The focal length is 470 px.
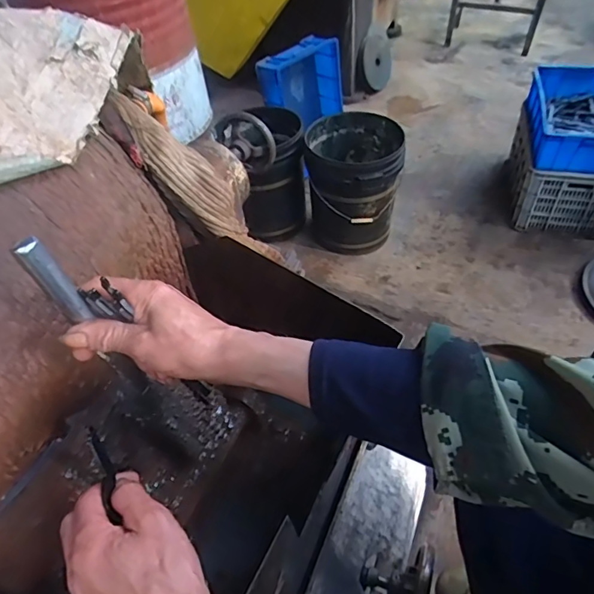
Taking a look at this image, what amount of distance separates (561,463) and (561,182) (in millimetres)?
1724

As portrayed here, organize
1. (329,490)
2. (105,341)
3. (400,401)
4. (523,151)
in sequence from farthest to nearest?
(523,151) → (329,490) → (105,341) → (400,401)

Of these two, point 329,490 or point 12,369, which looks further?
point 329,490

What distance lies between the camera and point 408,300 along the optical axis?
5.715 ft

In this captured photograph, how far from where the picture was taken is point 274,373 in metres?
0.352

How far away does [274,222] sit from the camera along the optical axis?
1940mm

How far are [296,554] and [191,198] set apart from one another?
1.330 ft

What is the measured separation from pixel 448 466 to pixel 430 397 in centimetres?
4.4

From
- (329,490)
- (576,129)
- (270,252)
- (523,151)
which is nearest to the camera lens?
(329,490)

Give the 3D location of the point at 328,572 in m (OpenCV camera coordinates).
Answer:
(0.032, 0.276, 0.476)

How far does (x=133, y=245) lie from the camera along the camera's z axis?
54.2 centimetres

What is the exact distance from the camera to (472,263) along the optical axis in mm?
1849

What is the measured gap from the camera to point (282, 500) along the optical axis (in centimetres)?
57.3

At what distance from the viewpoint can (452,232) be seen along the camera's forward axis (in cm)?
199.9

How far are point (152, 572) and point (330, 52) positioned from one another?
2.275 m

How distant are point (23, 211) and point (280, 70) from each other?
1.784 meters

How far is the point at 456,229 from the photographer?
2005 mm

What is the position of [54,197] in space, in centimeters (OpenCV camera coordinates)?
(-23.5, -9.6, 46.0)

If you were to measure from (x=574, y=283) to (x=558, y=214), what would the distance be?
1.022ft

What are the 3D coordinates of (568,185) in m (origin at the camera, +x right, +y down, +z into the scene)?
(0.987, -0.406, 1.722)

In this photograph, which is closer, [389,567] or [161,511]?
[161,511]

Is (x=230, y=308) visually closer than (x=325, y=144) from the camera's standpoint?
Yes

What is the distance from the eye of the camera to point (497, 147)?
2.604 metres
